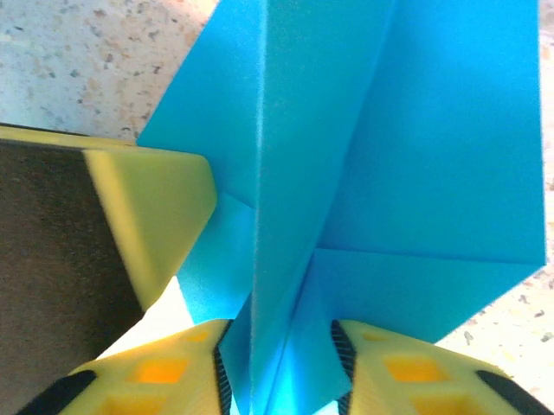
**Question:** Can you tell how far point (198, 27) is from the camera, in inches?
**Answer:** 3.8in

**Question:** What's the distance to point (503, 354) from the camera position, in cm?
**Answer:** 9.6cm

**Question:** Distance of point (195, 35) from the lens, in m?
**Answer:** 0.097m

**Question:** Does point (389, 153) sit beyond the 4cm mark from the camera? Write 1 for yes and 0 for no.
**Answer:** 1

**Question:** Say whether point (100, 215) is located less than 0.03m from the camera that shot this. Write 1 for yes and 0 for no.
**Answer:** 0

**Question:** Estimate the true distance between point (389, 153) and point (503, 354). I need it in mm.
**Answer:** 68mm

